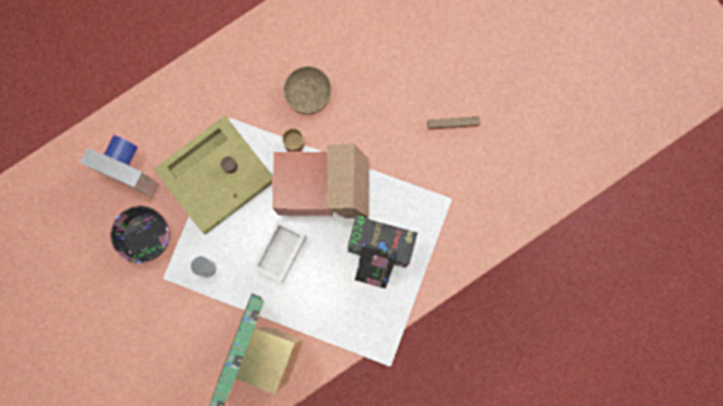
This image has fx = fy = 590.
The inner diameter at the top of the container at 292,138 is 3.0 cm.
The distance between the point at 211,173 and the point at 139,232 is 14.6 cm.
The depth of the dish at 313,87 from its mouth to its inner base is 2.3 cm.
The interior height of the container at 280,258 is 2.8 cm.
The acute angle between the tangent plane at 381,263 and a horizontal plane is 63 degrees.
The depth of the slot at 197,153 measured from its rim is 2.0 cm.
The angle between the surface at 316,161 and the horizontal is 0 degrees.
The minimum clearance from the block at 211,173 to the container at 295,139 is 4.1 cm.
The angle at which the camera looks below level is 79 degrees.
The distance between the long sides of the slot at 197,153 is 2.4 cm.
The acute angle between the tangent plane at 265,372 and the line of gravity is 90 degrees.
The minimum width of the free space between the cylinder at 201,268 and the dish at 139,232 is 4.9 cm.
